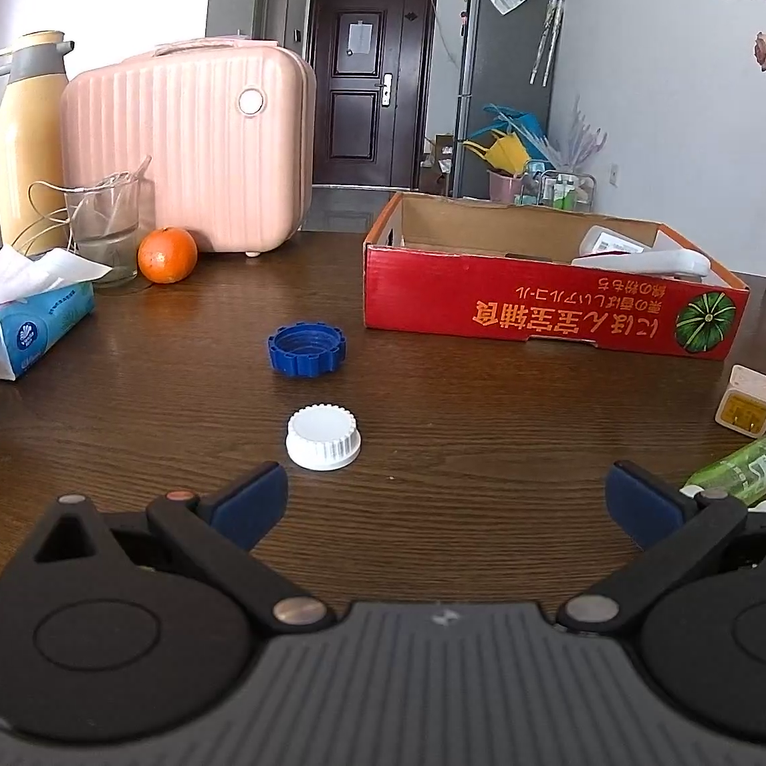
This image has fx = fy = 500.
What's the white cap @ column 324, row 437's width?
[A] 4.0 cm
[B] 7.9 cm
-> [A]
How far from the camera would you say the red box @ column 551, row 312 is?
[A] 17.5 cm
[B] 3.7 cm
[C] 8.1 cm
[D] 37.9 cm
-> [D]
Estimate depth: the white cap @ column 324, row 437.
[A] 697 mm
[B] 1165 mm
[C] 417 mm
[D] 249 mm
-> [D]
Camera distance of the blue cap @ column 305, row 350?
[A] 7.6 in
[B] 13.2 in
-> [B]
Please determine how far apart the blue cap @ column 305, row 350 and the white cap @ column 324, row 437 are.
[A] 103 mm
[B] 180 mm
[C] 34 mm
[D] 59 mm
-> [A]
